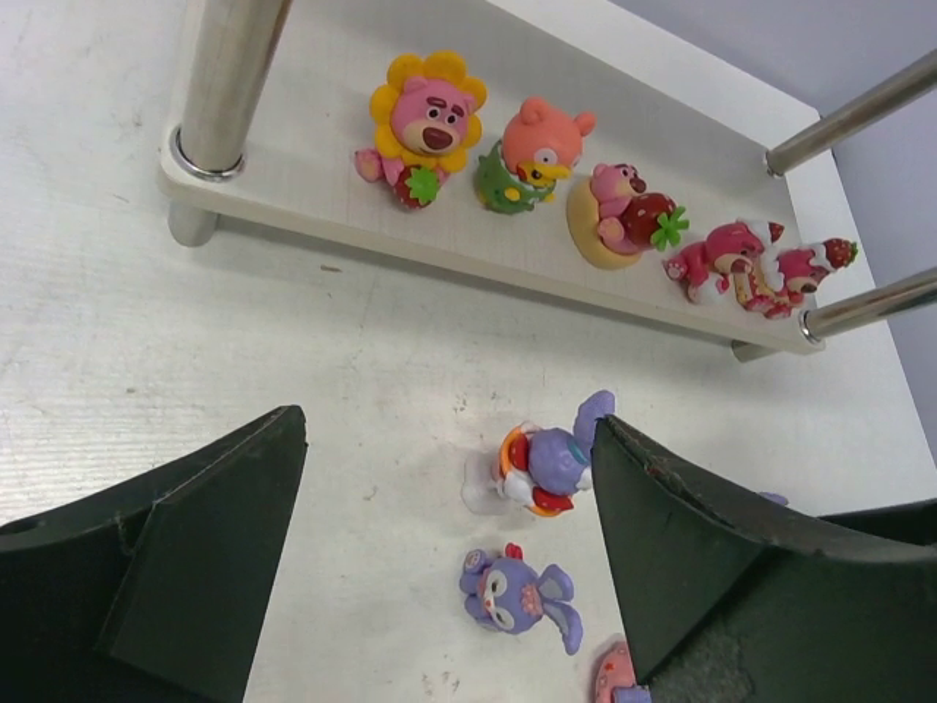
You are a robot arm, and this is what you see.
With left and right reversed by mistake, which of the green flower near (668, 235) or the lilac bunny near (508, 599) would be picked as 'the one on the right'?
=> the lilac bunny
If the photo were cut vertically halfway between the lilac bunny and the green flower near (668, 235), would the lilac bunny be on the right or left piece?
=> left
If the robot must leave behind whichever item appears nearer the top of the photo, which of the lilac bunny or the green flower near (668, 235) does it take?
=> the lilac bunny
